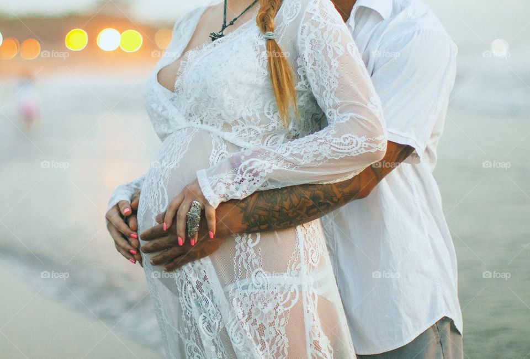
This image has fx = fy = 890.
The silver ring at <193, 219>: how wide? 0.02 m
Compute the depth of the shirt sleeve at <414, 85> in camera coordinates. 1.51 m
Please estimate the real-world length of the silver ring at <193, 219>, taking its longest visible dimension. 0.06 m
